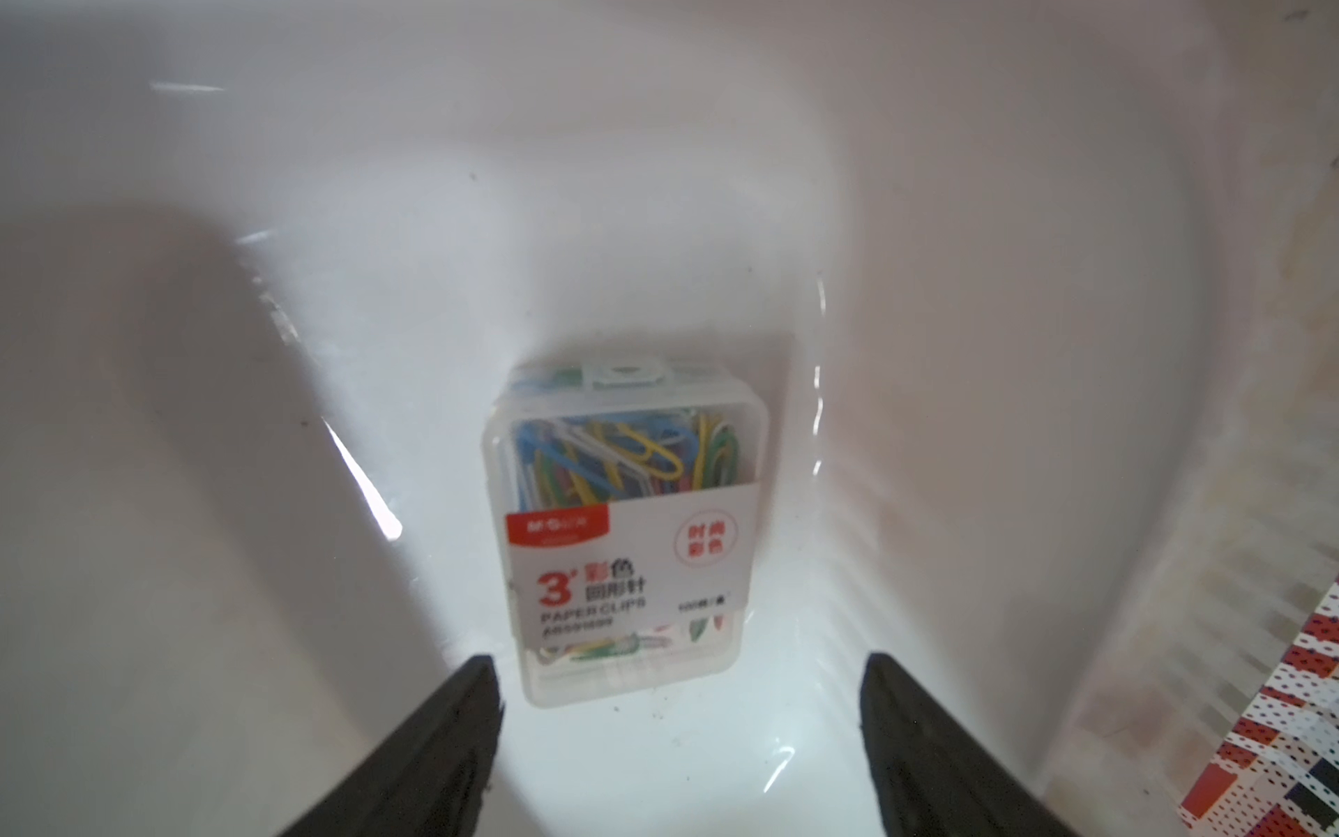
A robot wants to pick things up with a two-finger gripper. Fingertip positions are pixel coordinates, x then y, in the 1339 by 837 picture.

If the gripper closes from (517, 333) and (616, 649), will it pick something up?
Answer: Yes

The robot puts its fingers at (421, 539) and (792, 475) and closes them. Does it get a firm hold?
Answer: Yes

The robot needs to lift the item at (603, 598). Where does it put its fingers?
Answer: [[457, 538], [764, 494]]

